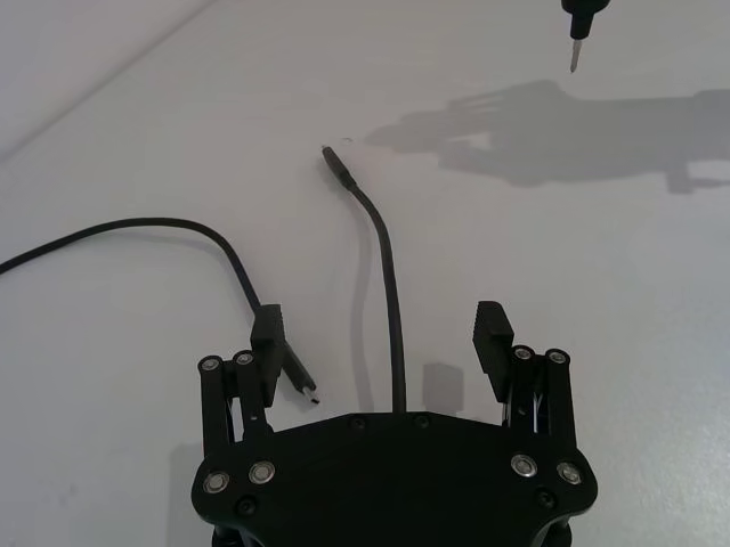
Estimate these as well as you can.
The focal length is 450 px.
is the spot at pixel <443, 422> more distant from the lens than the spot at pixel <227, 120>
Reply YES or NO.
NO.
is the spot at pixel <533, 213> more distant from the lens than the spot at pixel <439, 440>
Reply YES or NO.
YES.
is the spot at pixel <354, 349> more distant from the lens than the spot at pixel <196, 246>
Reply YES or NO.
NO.
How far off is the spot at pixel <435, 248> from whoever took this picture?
22.2 cm.
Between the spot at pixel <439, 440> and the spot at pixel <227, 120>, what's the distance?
27.9 cm.
